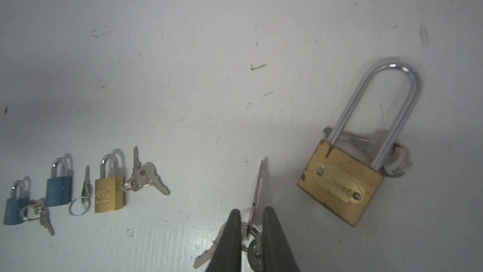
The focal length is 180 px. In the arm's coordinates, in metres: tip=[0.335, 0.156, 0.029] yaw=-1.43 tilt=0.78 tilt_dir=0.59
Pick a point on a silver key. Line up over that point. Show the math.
Silver key: at (257, 188)
Where the gripper would land: (255, 215)
Offset right in the image: about 0.002 m
Offset up in the image: about 0.014 m
Image right, in the arm's axes = (cos(yaw), sin(yaw)) = (cos(-1.43), sin(-1.43)) = (0.140, -0.990)
Image up, in the arm's axes = (-sin(yaw), cos(yaw)) = (0.990, 0.140)
Move = offset right * image right + offset up * image up = 0.002 * (0.140, -0.990) + 0.014 * (0.990, 0.140) = (0.014, 0.000) m
New position = tip + move = (0.335, 0.156) + (0.014, 0.000) = (0.349, 0.156) m
Distance to move = sqrt(0.014^2 + 0.000^2) = 0.014 m
Already lined up (within 0.02 m)? 0.014 < 0.02, so yes
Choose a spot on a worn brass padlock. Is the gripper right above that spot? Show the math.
Worn brass padlock: at (341, 188)
Where the gripper would land: (255, 215)
Offset right in the image: about 0.047 m
Offset up in the image: about 0.018 m
Image right, in the arm's axes = (cos(yaw), sin(yaw)) = (cos(-1.43), sin(-1.43)) = (0.140, -0.990)
Image up, in the arm's axes = (-sin(yaw), cos(yaw)) = (0.990, 0.140)
Move = offset right * image right + offset up * image up = 0.047 * (0.140, -0.990) + 0.018 * (0.990, 0.140) = (0.024, -0.044) m
New position = tip + move = (0.335, 0.156) + (0.024, -0.044) = (0.359, 0.112) m
Distance to move = sqrt(0.024^2 + (-0.044)^2) = 0.050 m
Lined up (within 0.02 m)? 0.050 >= 0.02, so no
